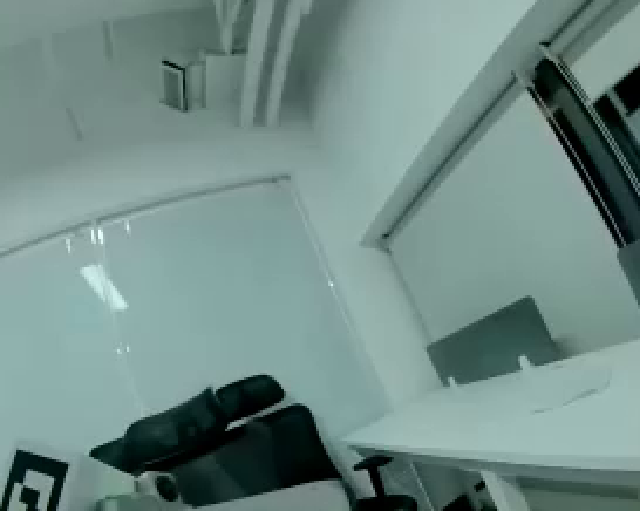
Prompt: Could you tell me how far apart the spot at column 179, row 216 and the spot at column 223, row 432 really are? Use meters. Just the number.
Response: 1.49

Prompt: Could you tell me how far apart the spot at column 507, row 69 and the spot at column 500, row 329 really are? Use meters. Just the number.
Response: 1.01

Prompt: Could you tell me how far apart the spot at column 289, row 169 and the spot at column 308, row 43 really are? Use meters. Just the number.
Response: 0.89

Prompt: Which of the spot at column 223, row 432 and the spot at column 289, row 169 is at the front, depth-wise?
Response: spot at column 223, row 432

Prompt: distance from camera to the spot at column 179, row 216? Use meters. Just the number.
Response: 2.20

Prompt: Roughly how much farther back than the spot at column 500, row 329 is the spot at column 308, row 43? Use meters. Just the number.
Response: 1.18

